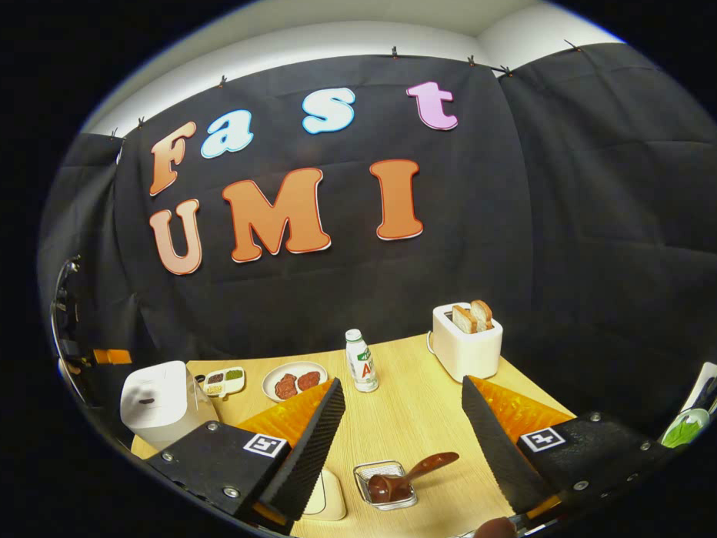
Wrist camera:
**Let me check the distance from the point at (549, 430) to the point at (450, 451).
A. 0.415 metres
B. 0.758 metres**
A

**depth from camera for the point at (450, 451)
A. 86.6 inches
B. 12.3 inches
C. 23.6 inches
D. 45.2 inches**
B

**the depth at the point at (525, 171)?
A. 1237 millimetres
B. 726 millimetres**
B

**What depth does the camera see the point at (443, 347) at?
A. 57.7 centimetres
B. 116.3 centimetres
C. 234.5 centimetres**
A

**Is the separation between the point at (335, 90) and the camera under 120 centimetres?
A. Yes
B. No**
A

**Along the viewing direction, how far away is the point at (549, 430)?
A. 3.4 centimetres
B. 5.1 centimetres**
B

